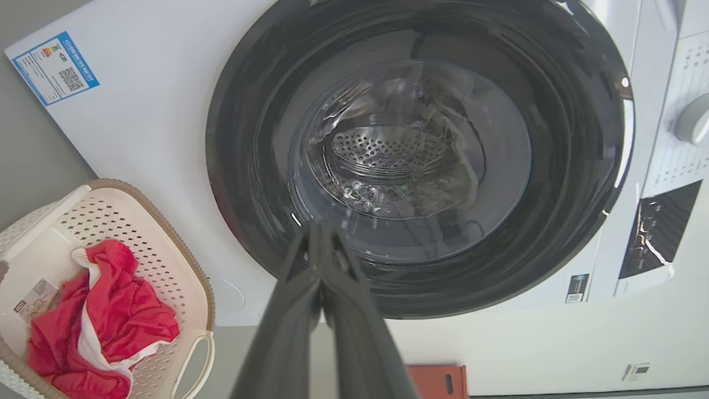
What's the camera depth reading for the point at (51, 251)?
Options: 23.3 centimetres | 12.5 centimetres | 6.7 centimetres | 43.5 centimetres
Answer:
43.5 centimetres
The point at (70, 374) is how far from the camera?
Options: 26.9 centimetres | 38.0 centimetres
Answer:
38.0 centimetres
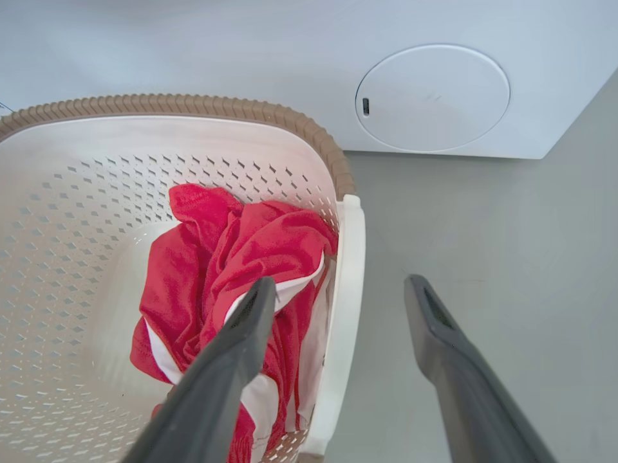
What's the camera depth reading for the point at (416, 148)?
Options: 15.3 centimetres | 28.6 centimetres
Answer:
28.6 centimetres
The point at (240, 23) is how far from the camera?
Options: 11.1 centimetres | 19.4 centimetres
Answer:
19.4 centimetres
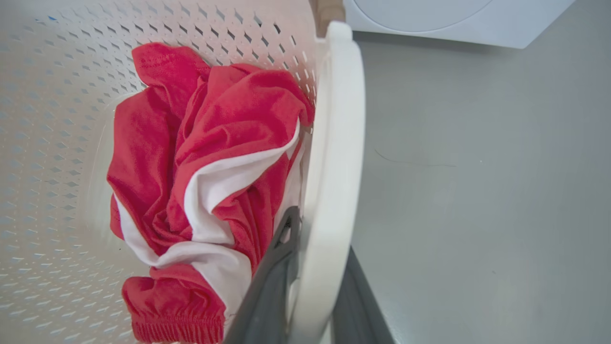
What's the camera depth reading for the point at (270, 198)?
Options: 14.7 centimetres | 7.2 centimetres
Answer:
14.7 centimetres
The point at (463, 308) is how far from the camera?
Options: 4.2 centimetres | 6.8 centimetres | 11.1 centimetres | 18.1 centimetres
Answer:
18.1 centimetres
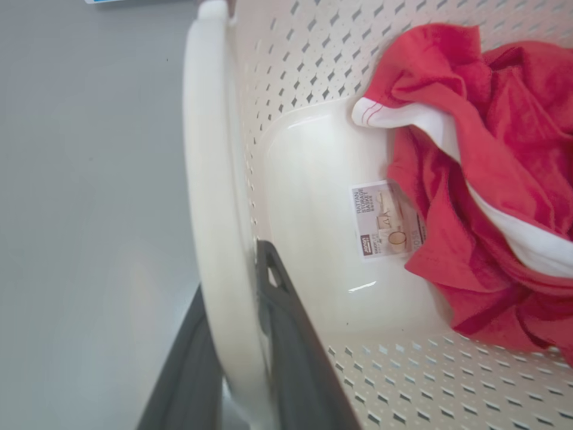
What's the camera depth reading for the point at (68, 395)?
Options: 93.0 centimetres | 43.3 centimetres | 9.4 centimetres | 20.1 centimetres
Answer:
20.1 centimetres
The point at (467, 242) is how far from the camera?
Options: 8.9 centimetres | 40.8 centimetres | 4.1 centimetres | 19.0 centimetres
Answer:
19.0 centimetres
